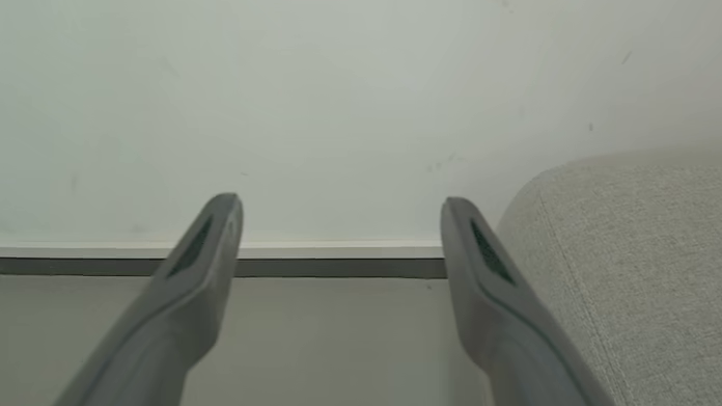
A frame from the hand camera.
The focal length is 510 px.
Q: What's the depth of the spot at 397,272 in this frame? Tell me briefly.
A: 81.7 cm.
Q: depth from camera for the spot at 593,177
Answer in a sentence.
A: The spot at 593,177 sits about 41.3 cm away.
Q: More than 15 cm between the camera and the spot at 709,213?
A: yes
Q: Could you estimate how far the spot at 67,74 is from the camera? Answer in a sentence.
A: The camera is 68.6 cm from the spot at 67,74.
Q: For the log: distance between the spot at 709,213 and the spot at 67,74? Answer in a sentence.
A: I get 75.5 cm.
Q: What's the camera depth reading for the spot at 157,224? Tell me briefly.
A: Estimated at 81.4 cm.
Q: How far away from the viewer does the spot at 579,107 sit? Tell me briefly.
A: Close to 65.0 cm.
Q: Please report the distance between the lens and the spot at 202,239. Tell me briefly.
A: Around 9.4 cm.
